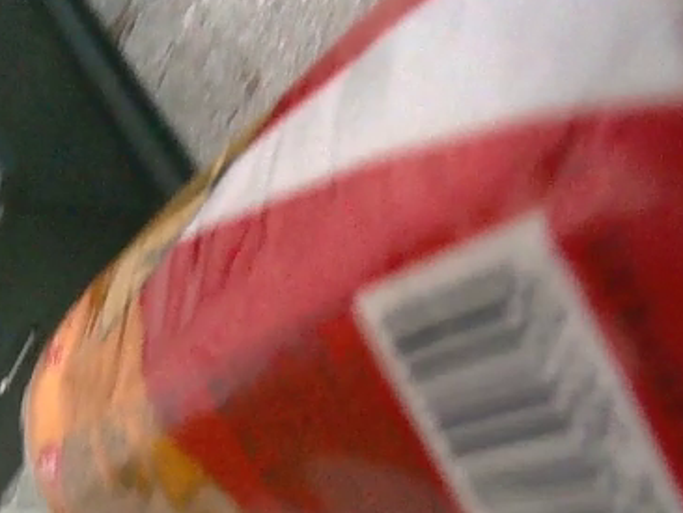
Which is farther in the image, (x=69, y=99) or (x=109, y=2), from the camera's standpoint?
(x=109, y=2)

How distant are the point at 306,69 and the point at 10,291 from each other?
71mm

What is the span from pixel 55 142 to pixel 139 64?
36 mm

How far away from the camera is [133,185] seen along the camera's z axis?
13.8cm

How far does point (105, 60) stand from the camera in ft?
0.51

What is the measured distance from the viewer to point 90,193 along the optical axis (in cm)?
13.1

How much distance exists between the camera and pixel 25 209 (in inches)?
4.83

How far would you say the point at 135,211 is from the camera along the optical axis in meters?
0.14

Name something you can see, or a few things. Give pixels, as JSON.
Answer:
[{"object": "red-labelled bottle", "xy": [499, 429]}]

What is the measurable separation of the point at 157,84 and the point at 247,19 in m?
0.03

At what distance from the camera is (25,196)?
122 mm

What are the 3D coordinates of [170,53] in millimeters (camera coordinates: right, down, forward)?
(-35, -42, 150)

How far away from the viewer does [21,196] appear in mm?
121

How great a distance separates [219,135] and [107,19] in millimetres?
47

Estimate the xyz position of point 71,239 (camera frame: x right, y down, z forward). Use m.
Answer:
(-0.051, -0.003, 0.135)

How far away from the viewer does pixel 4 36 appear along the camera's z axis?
14.4 centimetres
